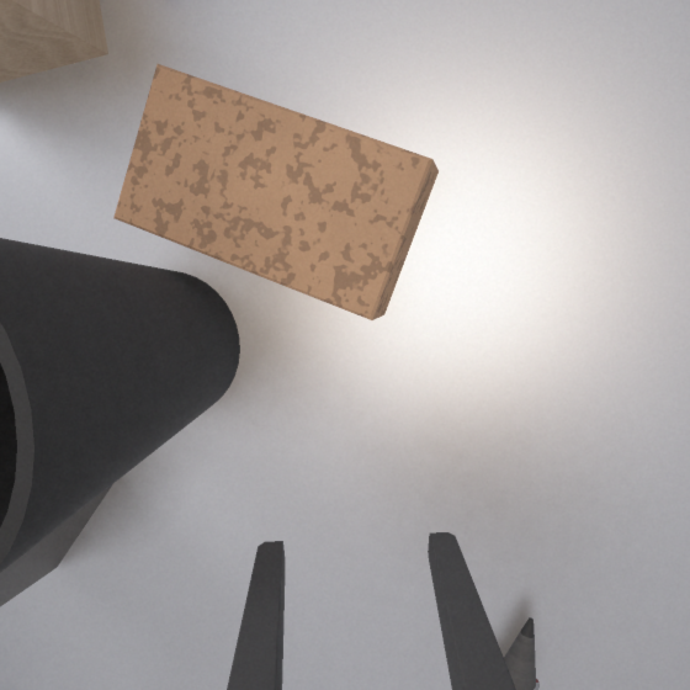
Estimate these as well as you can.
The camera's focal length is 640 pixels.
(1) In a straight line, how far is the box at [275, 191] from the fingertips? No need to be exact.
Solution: 95 millimetres
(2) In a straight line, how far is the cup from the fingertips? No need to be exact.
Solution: 61 millimetres
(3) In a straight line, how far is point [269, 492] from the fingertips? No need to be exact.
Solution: 82 millimetres
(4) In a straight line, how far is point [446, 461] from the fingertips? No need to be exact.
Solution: 70 millimetres
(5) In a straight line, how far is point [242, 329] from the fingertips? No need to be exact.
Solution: 93 millimetres
